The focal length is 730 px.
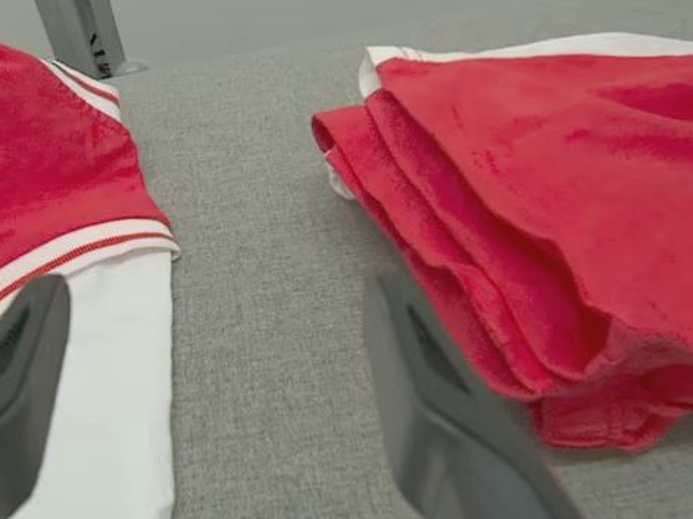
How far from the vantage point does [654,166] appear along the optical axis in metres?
0.200

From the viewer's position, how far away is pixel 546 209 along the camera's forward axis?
0.597ft

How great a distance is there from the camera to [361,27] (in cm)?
69.1

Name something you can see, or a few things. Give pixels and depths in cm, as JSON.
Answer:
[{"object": "white sleeve", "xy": [96, 466], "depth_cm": 17.8}, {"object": "folded red garment", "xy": [661, 216], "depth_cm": 18.4}]

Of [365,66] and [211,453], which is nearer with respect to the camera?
[211,453]

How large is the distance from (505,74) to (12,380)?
0.659 feet

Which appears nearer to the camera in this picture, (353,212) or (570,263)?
(570,263)

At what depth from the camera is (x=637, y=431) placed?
18.0 cm

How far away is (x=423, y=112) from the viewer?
0.213m

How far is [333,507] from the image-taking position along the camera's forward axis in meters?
0.176

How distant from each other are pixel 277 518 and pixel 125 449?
4.2 centimetres

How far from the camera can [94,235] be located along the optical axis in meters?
0.231

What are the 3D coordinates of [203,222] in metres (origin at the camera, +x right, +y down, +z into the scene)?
(-0.052, -0.013, 0.257)

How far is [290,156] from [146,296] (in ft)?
0.312

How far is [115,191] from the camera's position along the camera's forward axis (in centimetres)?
26.5

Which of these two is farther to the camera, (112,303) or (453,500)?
(112,303)

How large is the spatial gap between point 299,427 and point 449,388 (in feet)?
0.371

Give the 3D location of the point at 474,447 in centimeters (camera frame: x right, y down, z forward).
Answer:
(1.2, 1.9, 7.7)
